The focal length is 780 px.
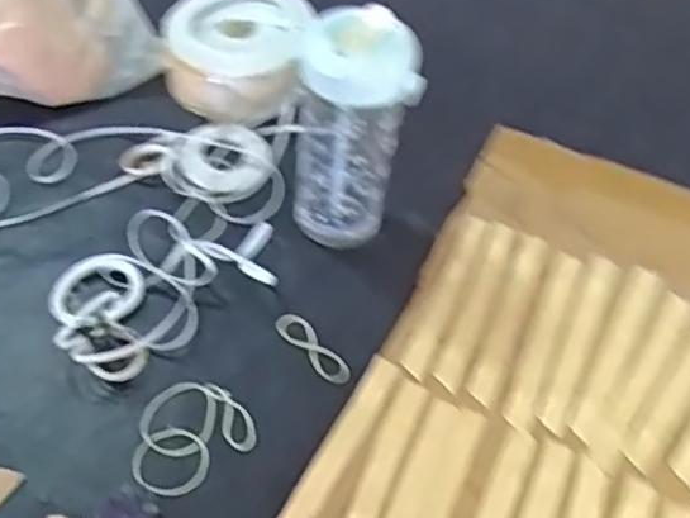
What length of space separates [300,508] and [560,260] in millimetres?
339

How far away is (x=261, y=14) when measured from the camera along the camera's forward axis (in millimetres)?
870

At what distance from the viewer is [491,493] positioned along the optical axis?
585 millimetres

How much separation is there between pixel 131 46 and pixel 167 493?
1.588 feet

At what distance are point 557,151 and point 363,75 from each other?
305 millimetres

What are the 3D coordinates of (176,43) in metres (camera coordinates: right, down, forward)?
(-0.182, -0.233, 0.820)

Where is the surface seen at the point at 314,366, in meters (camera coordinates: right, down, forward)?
(-0.027, 0.089, 0.652)

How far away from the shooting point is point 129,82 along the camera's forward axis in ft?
2.718

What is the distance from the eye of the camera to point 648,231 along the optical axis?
766 millimetres

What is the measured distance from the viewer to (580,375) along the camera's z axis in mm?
658

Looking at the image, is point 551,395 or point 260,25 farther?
point 260,25

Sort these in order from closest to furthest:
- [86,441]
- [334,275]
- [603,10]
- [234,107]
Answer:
1. [86,441]
2. [334,275]
3. [234,107]
4. [603,10]

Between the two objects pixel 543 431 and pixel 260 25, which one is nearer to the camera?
pixel 543 431

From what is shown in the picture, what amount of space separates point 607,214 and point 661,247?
0.180ft

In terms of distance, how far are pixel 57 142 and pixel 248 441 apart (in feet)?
1.265

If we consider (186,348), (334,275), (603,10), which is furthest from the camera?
(603,10)

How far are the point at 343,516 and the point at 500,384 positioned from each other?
0.569ft

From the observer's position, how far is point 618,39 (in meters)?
0.992

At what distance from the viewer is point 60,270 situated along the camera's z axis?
26.58 inches

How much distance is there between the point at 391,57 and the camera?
58.8 centimetres

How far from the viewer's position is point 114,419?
1.958ft

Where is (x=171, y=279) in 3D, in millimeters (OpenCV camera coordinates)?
(-153, 18, 670)

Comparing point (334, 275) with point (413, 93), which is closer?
point (413, 93)
